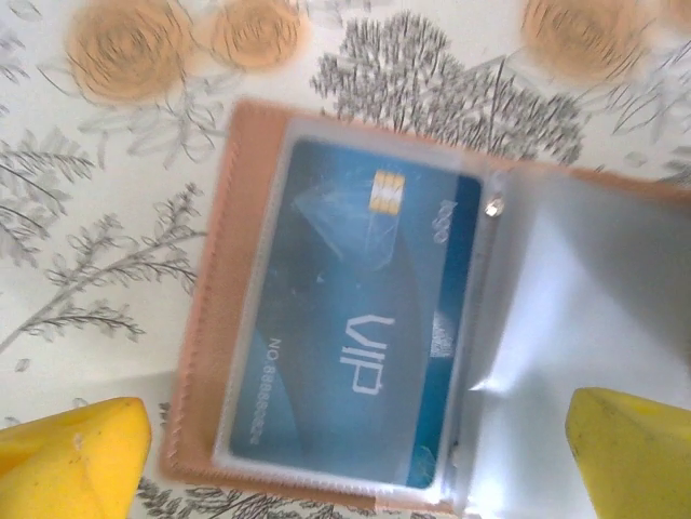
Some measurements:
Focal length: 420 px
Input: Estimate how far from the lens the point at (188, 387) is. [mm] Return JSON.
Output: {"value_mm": 122}
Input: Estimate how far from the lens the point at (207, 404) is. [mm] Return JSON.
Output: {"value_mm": 121}
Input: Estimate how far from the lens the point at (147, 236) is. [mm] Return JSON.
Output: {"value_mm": 127}
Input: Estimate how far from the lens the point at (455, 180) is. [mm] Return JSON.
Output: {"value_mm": 124}
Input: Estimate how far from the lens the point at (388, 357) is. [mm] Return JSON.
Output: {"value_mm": 118}
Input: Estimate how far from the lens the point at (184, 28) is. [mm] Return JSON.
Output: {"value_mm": 135}
